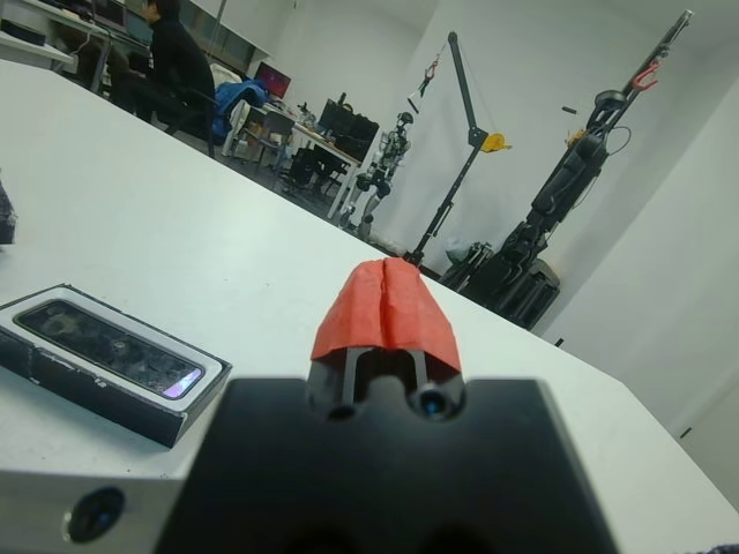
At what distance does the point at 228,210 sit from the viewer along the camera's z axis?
18.40 inches

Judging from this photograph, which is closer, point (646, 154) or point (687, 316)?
point (687, 316)

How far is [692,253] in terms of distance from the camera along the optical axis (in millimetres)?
2166

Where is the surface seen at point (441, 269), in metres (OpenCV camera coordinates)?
(0.577, -0.281, 3.264)

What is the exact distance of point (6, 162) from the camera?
0.30 metres

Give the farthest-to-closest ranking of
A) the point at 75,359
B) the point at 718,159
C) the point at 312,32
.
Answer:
the point at 312,32 > the point at 718,159 > the point at 75,359

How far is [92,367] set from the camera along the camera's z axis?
0.16 meters

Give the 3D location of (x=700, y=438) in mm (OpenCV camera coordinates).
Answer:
(1872, 814, 1973)

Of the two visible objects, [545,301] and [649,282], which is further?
[545,301]

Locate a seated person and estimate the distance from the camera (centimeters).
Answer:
(173,57), 215.5 centimeters

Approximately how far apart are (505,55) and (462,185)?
1.04m

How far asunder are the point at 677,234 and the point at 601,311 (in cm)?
67.0

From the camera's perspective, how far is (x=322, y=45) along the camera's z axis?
358.6 cm

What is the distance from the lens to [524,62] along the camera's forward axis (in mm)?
2755

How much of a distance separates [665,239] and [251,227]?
278.0cm

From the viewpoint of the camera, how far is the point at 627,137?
2.69 metres

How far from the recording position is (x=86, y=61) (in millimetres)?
2485

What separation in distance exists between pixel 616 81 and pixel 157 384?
3.58m
